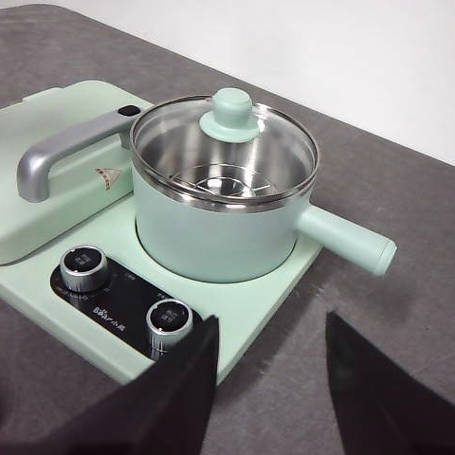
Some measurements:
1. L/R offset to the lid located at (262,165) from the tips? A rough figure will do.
1 cm to the left.
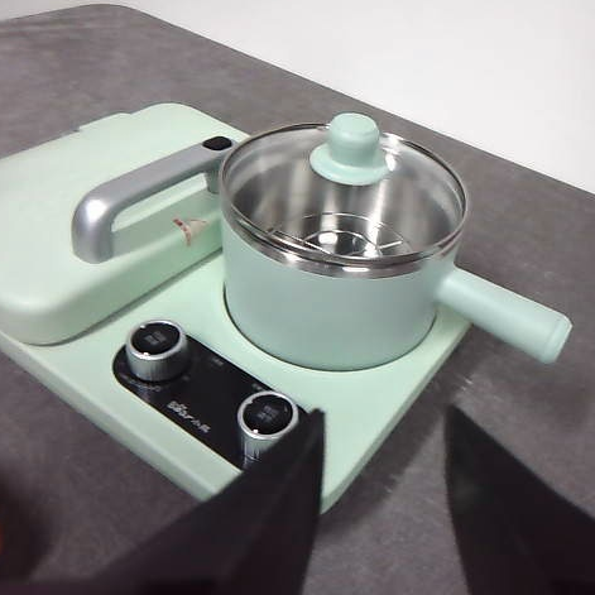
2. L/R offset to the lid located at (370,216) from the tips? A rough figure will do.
1 cm to the left.
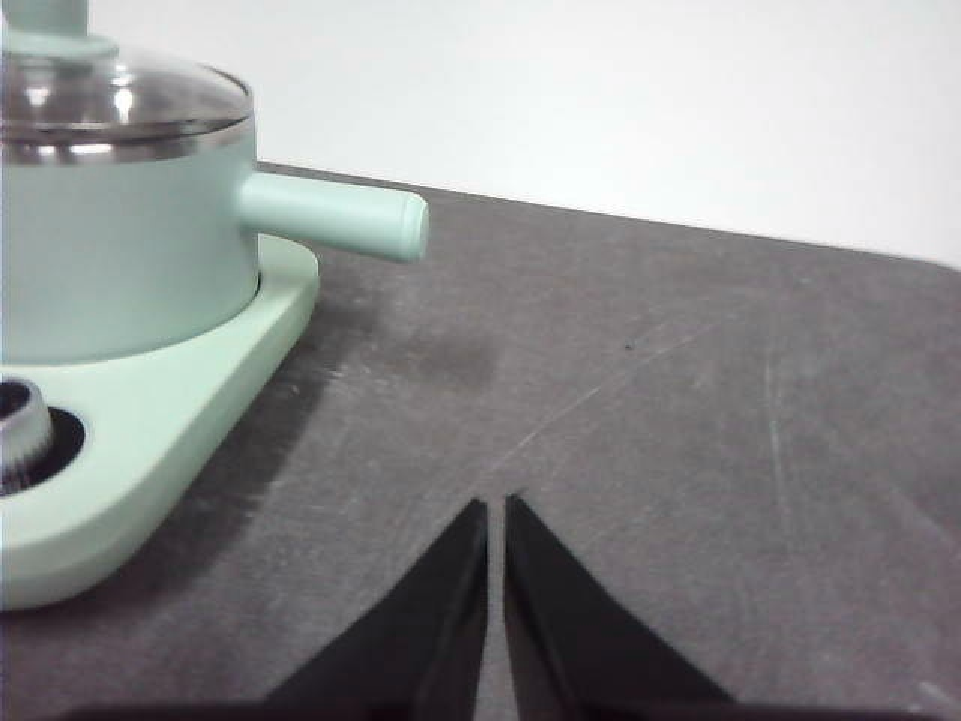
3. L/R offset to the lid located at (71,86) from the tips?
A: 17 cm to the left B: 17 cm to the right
A
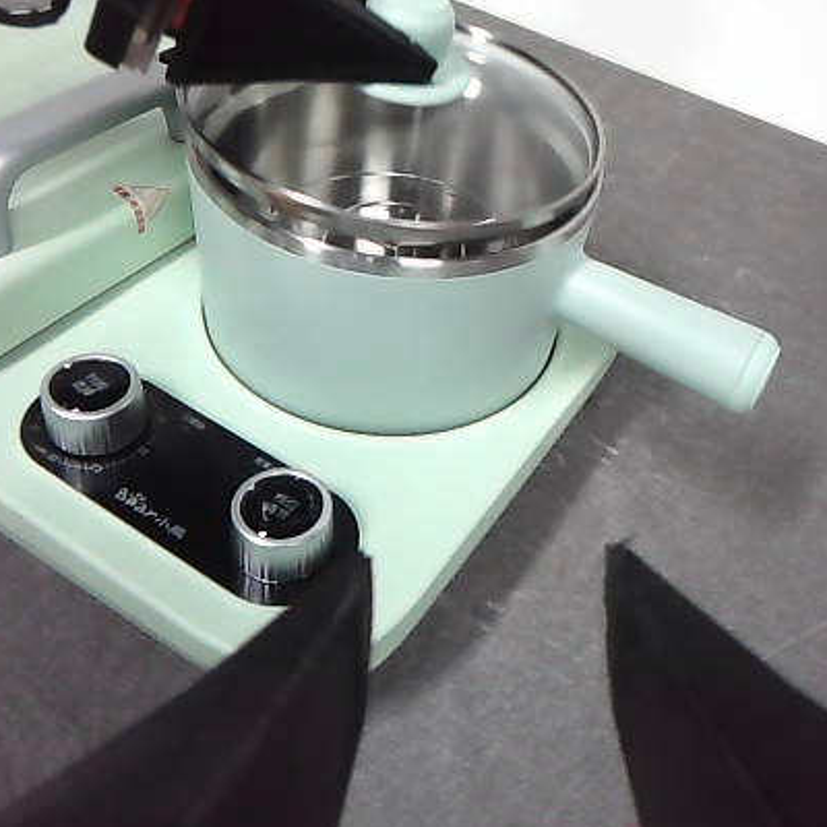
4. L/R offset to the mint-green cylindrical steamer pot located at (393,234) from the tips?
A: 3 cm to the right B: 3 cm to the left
B
